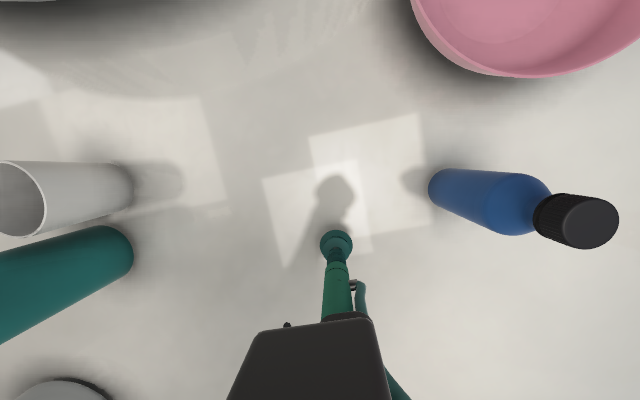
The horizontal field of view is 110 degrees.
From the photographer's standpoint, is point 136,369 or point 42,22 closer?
point 42,22

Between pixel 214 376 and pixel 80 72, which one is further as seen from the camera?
pixel 214 376

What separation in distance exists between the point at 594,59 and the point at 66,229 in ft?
1.663

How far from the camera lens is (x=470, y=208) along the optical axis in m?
0.156

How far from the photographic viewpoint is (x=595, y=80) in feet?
0.666

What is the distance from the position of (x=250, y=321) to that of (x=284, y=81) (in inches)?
10.51

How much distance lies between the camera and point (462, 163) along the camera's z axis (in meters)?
0.223

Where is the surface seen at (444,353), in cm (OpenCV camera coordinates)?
(14.3, 17.6, 26.0)

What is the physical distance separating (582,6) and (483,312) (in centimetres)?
28.8

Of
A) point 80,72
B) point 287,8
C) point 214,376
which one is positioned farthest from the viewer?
point 214,376

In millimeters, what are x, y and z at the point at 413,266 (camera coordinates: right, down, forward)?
(101, 71, 244)

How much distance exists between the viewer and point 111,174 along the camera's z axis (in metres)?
0.226

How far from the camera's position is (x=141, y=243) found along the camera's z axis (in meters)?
0.259

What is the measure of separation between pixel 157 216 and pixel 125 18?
19.6 centimetres

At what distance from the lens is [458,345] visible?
25.7cm

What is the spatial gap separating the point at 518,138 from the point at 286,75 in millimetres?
229

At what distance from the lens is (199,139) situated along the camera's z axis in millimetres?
234

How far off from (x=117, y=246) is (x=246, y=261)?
13.5cm

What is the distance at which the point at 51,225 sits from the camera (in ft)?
0.590

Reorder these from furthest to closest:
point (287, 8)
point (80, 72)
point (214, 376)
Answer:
point (214, 376) > point (80, 72) > point (287, 8)

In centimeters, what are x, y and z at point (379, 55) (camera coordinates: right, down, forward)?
(5.5, -13.4, 21.0)

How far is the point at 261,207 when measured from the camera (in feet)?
0.797

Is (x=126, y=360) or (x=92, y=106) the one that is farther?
(x=126, y=360)
